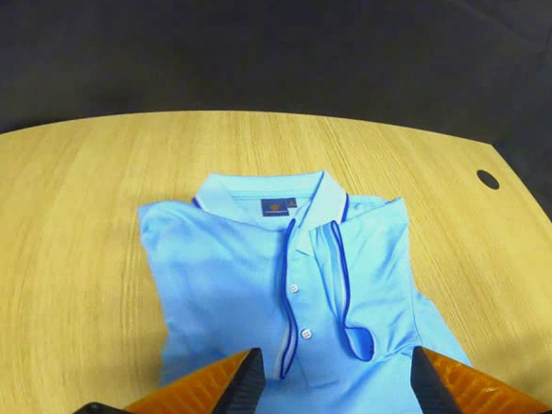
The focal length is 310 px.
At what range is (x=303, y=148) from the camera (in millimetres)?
413

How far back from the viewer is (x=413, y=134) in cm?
49.6

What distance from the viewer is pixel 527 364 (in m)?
0.214

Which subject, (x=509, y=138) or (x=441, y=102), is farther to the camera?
(x=509, y=138)

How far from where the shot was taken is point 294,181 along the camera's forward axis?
0.348 meters

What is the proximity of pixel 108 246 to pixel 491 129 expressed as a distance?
26.48 inches

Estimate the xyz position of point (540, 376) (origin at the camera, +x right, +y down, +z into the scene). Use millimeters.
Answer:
(306, 229, 200)

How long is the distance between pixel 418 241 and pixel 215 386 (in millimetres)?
300

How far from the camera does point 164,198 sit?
32.3cm

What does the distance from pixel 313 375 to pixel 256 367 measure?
4.27 inches

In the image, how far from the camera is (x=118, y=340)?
0.692 feet

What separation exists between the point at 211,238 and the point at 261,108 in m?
0.258

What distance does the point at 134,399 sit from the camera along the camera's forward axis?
178 mm

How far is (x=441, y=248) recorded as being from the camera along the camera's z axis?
0.324 metres

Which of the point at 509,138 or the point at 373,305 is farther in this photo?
the point at 509,138

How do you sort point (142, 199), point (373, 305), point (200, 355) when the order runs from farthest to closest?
point (142, 199) > point (373, 305) > point (200, 355)

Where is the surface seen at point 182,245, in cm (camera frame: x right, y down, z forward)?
(-8.7, 3.8, 27.0)

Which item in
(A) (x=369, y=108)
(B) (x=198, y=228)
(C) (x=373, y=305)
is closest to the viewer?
(C) (x=373, y=305)

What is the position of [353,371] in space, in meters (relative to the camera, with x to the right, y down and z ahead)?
(0.059, 0.158, 0.214)

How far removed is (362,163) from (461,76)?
0.779ft

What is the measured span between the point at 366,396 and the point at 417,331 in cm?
8.5

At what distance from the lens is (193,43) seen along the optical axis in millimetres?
323

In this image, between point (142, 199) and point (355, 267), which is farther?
point (142, 199)
